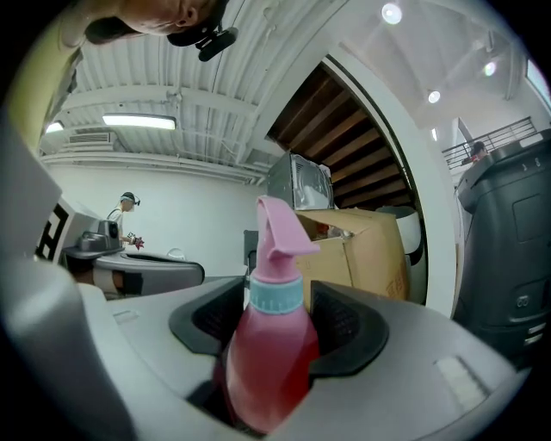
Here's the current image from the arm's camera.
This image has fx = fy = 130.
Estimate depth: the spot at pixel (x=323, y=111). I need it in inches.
49.9 in, roughly.

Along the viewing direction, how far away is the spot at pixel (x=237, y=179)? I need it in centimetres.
About 278.2 cm.

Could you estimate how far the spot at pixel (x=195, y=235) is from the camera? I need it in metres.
Its depth is about 2.228 m.

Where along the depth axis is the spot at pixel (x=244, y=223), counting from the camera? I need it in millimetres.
It's roughly 2758 mm from the lens.

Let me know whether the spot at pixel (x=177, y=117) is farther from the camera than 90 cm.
yes

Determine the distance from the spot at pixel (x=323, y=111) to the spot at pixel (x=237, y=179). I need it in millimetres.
Somewhere around 2142 mm.

